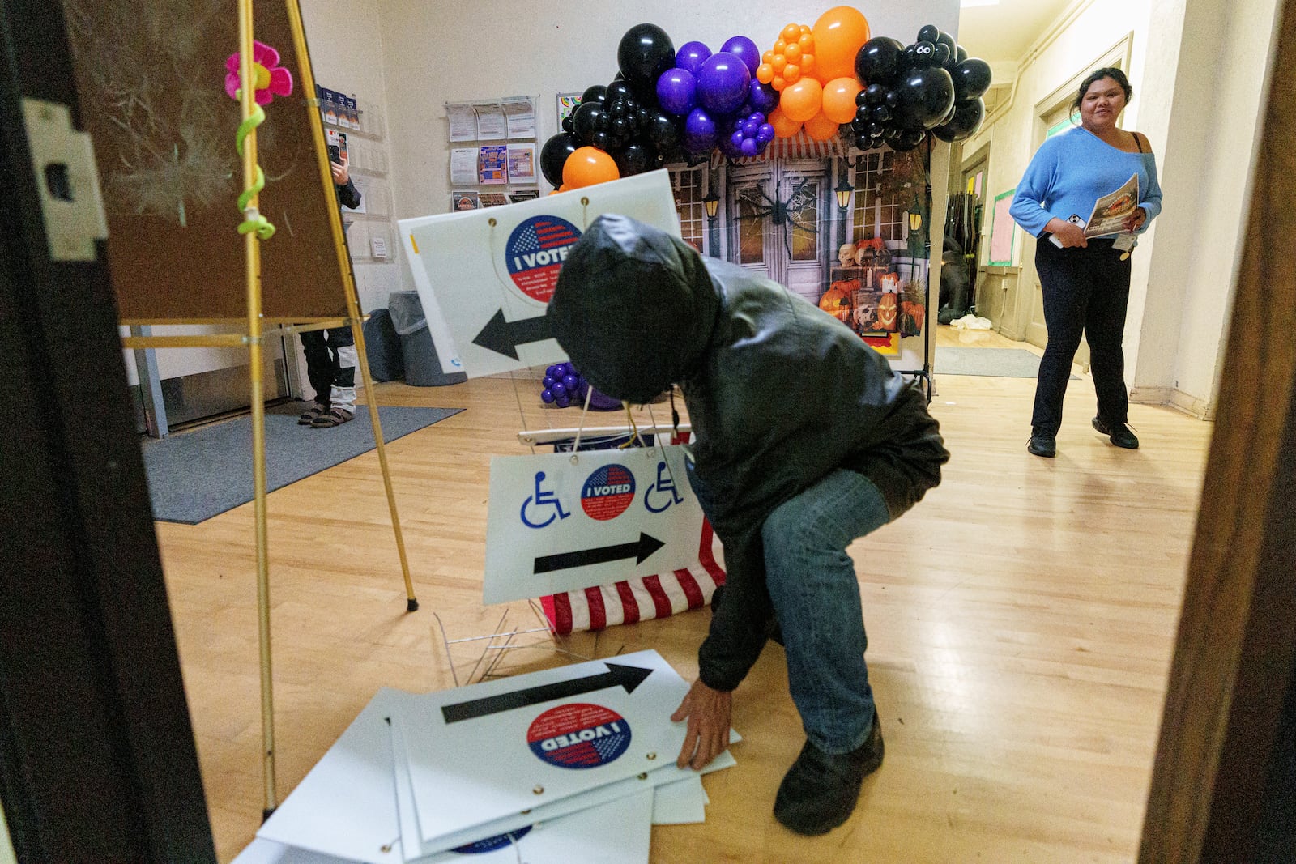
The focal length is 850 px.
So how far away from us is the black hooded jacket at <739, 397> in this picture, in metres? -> 1.468 m
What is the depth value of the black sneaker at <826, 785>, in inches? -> 59.5 in
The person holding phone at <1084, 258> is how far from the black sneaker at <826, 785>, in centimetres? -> 259.9 cm
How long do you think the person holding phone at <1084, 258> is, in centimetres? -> 149.6 cm
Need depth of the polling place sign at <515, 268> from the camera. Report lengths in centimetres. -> 187.1 cm
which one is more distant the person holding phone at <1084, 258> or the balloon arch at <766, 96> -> The balloon arch
